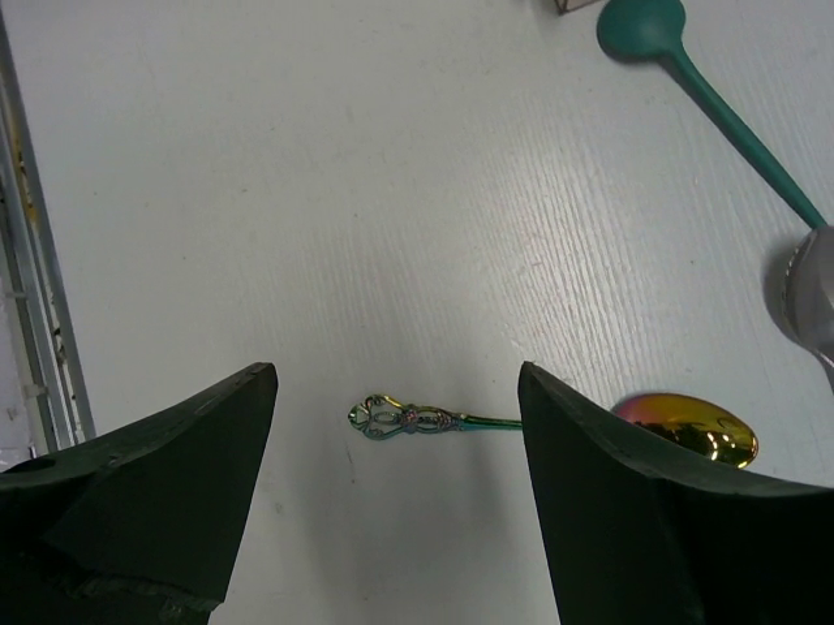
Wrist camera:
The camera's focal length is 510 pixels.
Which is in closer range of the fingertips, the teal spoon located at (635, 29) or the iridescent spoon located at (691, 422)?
the iridescent spoon

